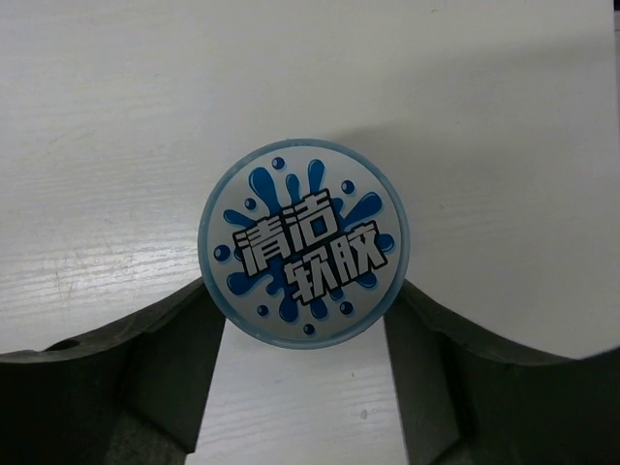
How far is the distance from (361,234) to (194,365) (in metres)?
0.06

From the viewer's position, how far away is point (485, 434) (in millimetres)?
61

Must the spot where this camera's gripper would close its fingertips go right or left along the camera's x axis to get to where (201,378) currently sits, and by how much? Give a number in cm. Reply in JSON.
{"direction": "left", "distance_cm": 3.1}

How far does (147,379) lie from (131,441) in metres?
0.01

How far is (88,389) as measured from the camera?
0.06m

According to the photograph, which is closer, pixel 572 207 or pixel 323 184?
pixel 323 184

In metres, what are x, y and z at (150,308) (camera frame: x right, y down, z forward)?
(-0.045, 0.021, 0.102)

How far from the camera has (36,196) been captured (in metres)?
0.17

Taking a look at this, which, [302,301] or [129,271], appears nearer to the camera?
[302,301]

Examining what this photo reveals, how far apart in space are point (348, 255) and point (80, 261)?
0.14m

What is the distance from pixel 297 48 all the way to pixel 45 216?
14.0cm

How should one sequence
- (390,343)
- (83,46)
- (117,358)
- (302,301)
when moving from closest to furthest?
(117,358) < (302,301) < (390,343) < (83,46)

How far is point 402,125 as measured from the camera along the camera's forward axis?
0.18 metres

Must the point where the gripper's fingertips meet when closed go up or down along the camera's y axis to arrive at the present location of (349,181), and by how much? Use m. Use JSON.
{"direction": "up", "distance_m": 0.033}

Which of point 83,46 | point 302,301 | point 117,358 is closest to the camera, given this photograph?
point 117,358

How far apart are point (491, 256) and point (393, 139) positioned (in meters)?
0.07

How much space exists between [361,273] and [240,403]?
0.387ft

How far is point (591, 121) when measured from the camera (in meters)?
0.18

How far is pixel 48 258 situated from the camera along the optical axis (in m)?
0.17

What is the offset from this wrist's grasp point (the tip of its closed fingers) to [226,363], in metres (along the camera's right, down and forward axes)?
(-0.039, 0.046, 0.036)

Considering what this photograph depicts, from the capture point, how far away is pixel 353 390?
0.623ft

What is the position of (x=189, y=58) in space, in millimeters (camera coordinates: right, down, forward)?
(-58, -77, 171)

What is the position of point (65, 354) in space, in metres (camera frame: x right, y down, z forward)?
(-0.045, 0.022, 0.067)

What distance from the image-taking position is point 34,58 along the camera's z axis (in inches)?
6.57

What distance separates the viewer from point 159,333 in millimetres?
87

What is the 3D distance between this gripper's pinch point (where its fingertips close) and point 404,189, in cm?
6.9

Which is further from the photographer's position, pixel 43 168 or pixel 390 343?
pixel 43 168
